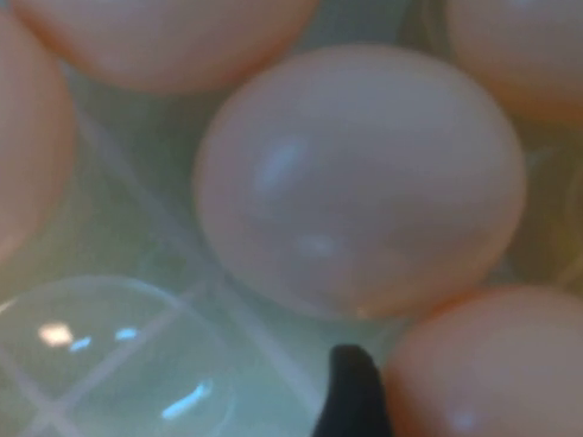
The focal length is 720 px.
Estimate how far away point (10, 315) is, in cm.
13.6
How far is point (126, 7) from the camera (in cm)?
10.8
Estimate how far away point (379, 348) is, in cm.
14.3
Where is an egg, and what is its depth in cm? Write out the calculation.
Pixel: (359, 189)
Edges: (195, 181), (524, 181)
Size in pixels = 524 − 195 = 329 px
Actual size ≈ 5.3 cm
Distance = focal length × actual size / size in pixels = 720 × 5.3 / 329 = 11.6 cm
